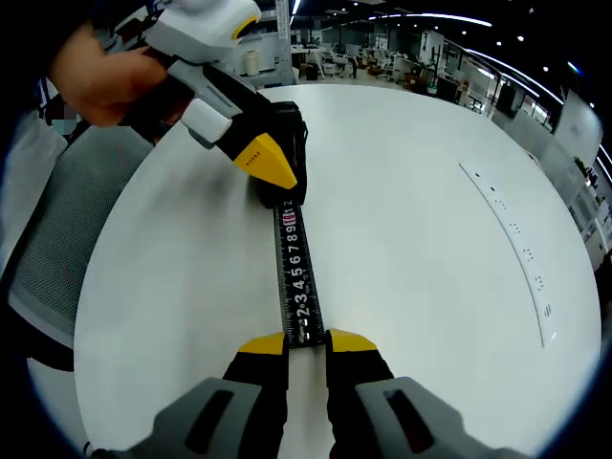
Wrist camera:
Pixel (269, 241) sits 17.2 centimeters from the camera.
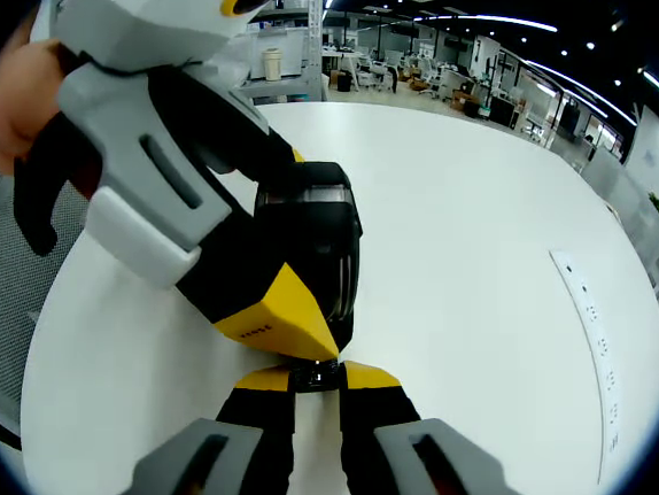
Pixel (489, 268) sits 18.0 centimeters from the camera.
